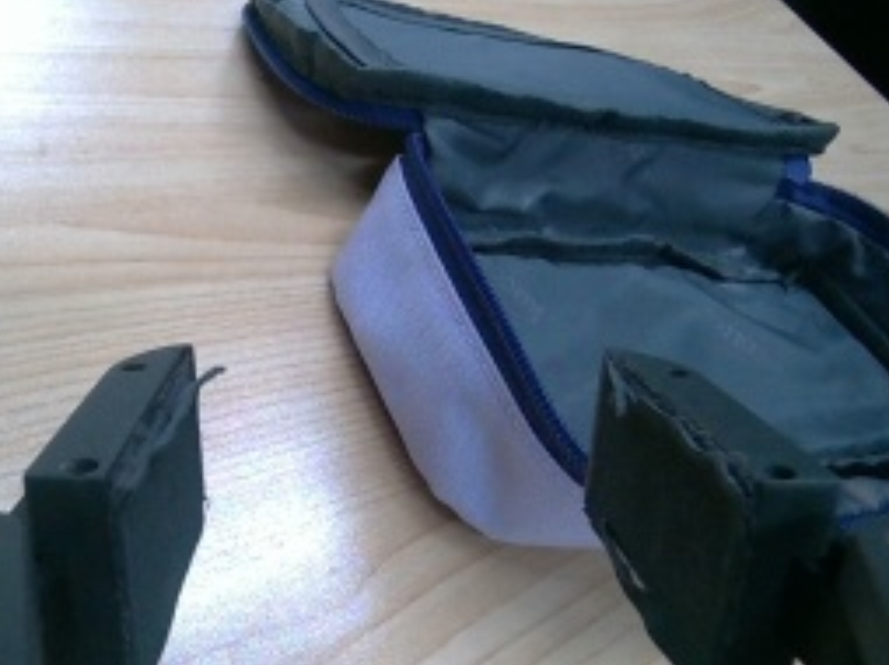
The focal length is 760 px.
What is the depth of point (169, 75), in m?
0.23
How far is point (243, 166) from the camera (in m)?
0.22
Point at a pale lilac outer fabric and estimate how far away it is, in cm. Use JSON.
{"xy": [495, 477], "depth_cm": 16.4}
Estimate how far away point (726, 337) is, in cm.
25.1
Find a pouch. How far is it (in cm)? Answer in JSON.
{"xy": [603, 215], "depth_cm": 26.0}
